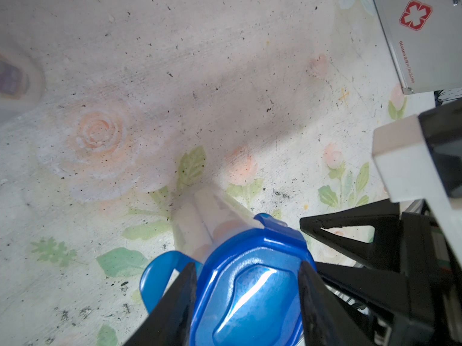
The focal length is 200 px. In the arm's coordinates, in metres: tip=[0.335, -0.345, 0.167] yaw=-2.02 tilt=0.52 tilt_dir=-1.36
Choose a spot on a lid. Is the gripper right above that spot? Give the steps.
Lid: at (249, 290)
Spot straight below the gripper: (244, 265)
Error right in the image ≈ 0.003 m
Error up in the image ≈ -0.015 m
Image right, in the arm's axes = (cos(yaw), sin(yaw)) = (cos(-2.02), sin(-2.02)) = (-0.434, -0.901)
Image up, in the arm's axes = (-sin(yaw), cos(yaw)) = (0.901, -0.434)
Move = error right × image right + error up × image up = 0.003 × (-0.434, -0.901) + (-0.015) × (0.901, -0.434) = (-0.015, 0.004) m
Goal = tip + move = (0.335, -0.345) + (-0.015, 0.004) = (0.320, -0.341) m
Length of the move = √((-0.015)² + 0.004²) = 0.016 m
Lined up (within 0.02 m)? 0.016 < 0.02, so yes
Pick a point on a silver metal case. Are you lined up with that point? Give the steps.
Silver metal case: at (442, 39)
Spot straight below the gripper: (244, 265)
Error right in the image ≈ 0.351 m
Error up in the image ≈ 0.179 m
Image right, in the arm's axes = (cos(yaw), sin(yaw)) = (cos(-2.02), sin(-2.02)) = (-0.434, -0.901)
Image up, in the arm's axes = (-sin(yaw), cos(yaw)) = (0.901, -0.434)
Move = error right × image right + error up × image up = 0.351 × (-0.434, -0.901) + 0.179 × (0.901, -0.434) = (0.009, -0.394) m
Goal = tip + move = (0.335, -0.345) + (0.009, -0.394) = (0.344, -0.739) m
Length of the move = √(0.009² + (-0.394)²) = 0.394 m
Lined up (within 0.02 m)? 0.394 ≥ 0.02, so no
